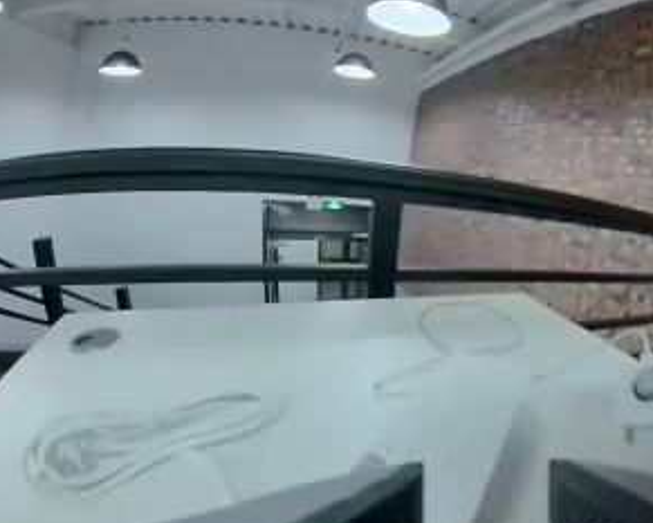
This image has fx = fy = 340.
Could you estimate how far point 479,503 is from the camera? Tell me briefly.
Roughly 18 cm from the viewpoint.
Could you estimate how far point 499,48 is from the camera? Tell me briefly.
Roughly 280 cm from the viewpoint.
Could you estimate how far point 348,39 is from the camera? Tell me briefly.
Roughly 457 cm from the viewpoint.
